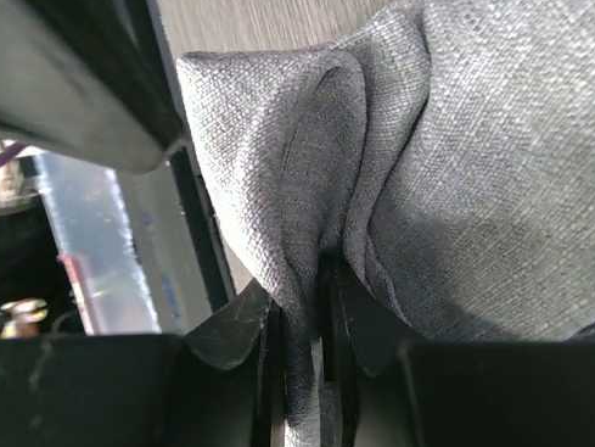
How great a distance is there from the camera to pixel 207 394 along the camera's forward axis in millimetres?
47

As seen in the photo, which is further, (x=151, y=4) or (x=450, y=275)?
(x=151, y=4)

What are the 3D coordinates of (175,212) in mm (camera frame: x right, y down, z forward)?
(-69, -6, 273)

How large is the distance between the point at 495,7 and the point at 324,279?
7.1 centimetres

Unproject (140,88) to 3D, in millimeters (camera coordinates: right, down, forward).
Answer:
(-20, -17, 61)

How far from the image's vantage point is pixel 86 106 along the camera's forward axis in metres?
0.062

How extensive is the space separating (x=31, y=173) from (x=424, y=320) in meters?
0.722

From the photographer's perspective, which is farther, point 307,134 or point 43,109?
point 307,134

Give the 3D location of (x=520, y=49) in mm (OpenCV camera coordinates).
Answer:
(39, -30, 80)

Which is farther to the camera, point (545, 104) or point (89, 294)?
point (89, 294)

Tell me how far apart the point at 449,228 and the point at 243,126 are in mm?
50

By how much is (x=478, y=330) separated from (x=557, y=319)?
2.1 cm

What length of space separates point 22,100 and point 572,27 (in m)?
0.083

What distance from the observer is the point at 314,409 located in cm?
11.2

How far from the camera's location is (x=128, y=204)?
0.336 metres

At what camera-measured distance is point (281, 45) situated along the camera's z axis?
15.0 centimetres

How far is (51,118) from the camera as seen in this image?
0.066 metres

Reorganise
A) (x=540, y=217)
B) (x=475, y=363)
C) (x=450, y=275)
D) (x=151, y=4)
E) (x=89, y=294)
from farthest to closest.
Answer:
(x=89, y=294) > (x=151, y=4) > (x=450, y=275) > (x=540, y=217) > (x=475, y=363)

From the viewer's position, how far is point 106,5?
55 mm

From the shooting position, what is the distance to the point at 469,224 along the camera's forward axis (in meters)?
0.099

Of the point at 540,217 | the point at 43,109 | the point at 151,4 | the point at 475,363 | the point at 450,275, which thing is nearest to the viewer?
the point at 475,363

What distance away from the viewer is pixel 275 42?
153 mm

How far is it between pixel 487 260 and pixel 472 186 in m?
0.016
